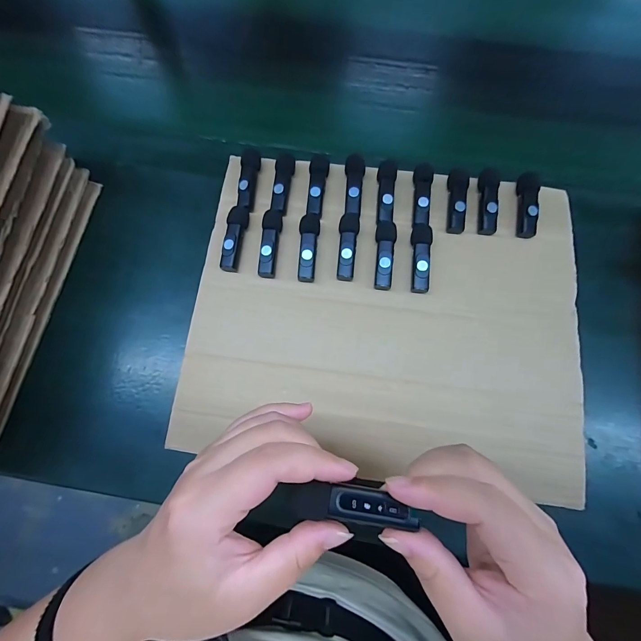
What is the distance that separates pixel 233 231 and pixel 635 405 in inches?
17.01

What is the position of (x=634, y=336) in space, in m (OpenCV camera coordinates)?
(0.329, 0.017, 0.351)

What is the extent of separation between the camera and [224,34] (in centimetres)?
62.6

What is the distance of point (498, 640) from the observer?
147 millimetres

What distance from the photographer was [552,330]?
30.2cm

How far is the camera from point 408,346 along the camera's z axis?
0.997 feet

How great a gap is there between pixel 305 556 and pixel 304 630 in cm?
21.1

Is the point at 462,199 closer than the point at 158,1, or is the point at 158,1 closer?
the point at 462,199

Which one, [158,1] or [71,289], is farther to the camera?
[158,1]

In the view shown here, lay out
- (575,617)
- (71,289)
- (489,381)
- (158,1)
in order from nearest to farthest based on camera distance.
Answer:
(575,617), (489,381), (71,289), (158,1)

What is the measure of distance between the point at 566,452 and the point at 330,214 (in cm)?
29.3

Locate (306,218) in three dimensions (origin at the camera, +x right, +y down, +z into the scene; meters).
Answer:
(-0.014, -0.097, 0.321)

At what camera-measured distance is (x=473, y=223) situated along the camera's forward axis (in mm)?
329

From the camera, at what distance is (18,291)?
1.058 feet

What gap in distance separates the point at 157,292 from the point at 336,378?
0.719 ft

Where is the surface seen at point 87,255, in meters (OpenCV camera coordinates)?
(-0.263, -0.074, 0.379)

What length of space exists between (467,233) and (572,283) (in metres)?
0.105

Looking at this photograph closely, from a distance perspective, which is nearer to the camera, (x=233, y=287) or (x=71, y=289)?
(x=233, y=287)

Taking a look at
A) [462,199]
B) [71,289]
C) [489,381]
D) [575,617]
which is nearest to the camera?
[575,617]

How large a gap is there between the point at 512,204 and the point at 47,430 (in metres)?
0.506

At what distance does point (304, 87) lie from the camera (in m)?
0.689

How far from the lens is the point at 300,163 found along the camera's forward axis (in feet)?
1.109

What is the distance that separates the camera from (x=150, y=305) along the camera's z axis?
1.188ft
